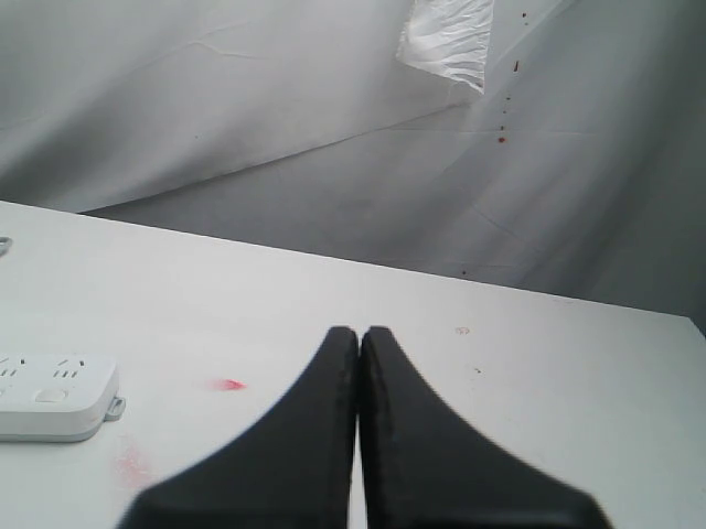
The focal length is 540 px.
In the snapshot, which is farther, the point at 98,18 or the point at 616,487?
the point at 98,18

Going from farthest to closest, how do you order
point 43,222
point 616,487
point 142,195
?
point 142,195 → point 43,222 → point 616,487

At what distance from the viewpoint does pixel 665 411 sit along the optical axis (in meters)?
0.509

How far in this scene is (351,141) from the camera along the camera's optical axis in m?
0.970

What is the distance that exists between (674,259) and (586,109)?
319 mm

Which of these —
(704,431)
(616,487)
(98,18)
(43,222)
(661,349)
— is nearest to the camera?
(616,487)

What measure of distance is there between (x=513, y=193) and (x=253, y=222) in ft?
1.604

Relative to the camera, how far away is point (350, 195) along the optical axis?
3.319 ft

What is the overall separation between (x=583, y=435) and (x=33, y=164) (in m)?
0.991

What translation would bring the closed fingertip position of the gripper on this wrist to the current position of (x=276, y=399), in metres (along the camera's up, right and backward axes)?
(-0.099, -0.064, -0.335)

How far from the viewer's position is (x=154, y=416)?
420 mm

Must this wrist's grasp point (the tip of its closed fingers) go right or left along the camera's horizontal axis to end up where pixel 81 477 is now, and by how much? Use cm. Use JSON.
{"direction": "left", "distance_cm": 17.9}

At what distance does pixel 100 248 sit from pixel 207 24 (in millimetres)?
434

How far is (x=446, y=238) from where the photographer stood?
1.030 metres

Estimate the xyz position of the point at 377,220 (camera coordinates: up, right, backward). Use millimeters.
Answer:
(38, 49, -1027)

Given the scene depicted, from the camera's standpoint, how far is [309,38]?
90.2 cm

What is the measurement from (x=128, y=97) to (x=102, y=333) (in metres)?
0.579

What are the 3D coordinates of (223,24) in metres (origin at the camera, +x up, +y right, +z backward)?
(0.355, -0.211, -0.899)

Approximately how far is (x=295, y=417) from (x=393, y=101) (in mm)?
898

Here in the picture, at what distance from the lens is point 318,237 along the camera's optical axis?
3.451 feet

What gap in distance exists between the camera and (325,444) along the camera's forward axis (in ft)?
0.228

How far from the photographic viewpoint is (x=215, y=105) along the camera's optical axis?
956mm

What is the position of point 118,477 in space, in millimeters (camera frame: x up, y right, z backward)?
(-157, -155, -364)

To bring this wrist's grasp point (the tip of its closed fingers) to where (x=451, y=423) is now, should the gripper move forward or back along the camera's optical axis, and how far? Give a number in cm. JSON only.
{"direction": "back", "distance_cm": 4.2}

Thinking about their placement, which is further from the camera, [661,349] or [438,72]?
[438,72]

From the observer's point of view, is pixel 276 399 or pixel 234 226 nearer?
pixel 276 399

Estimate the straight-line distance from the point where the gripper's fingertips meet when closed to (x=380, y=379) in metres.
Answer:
0.031
